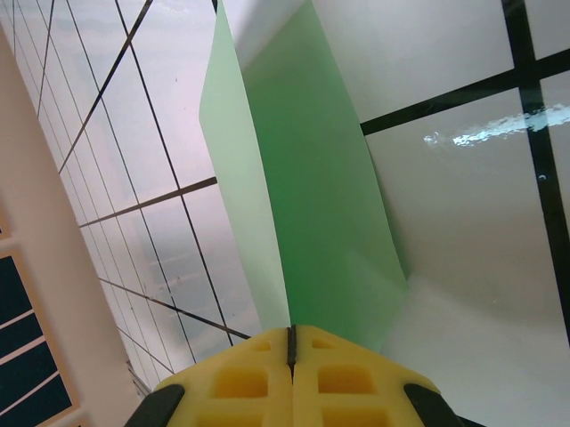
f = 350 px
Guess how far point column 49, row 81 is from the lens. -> I'd estimate 17.4 in.
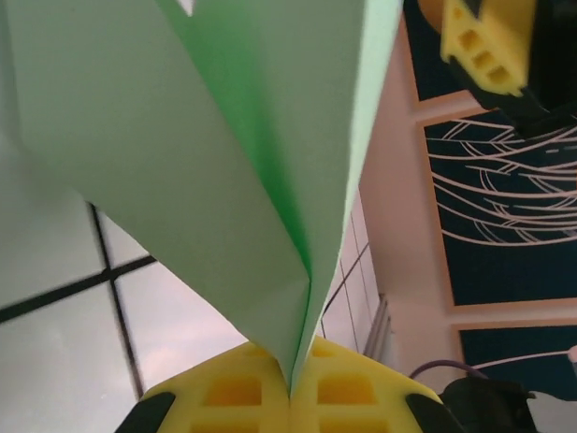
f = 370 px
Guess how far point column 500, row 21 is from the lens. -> I'd estimate 7.1 in.
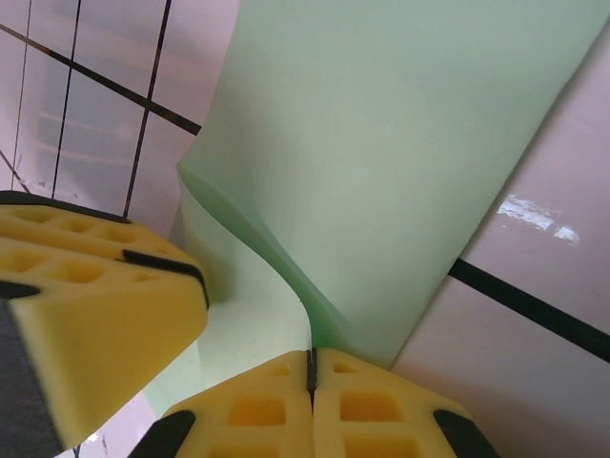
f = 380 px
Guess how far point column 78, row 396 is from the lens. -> I'd estimate 3.0 in.
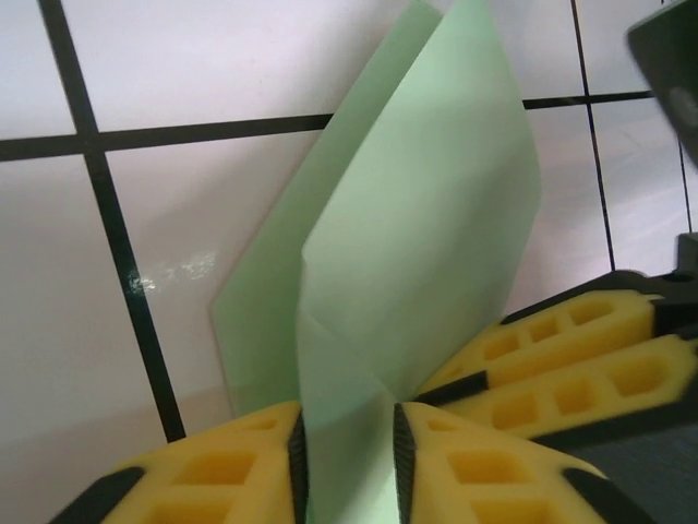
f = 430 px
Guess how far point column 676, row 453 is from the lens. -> I'd estimate 2.7 in.
